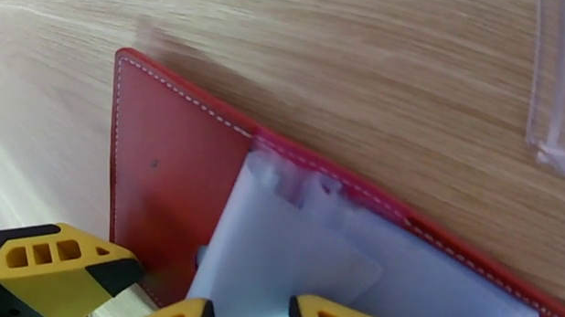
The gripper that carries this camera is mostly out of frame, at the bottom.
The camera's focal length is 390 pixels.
Question: To aim straight at the sleeve at pixel x=280, y=265, how far up or down in the gripper's frame should the gripper travel?
Answer: 7 millimetres up.

Question: How far left or right of the fingertips is the sleeve at pixel x=280, y=265?
Answer: 7 millimetres to the right.

Question: Along the viewing direction, how far away is the sleeve at pixel x=280, y=265?
a. 162 millimetres b. 96 millimetres
Answer: b

